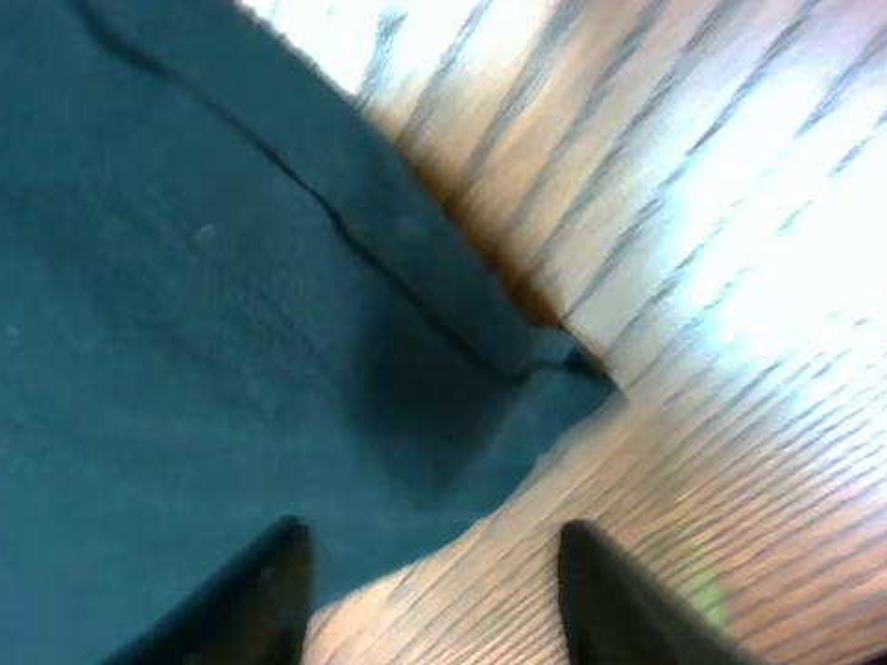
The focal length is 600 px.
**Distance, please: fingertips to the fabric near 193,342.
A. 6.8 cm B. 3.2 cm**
A

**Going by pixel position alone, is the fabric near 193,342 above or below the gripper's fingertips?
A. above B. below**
A

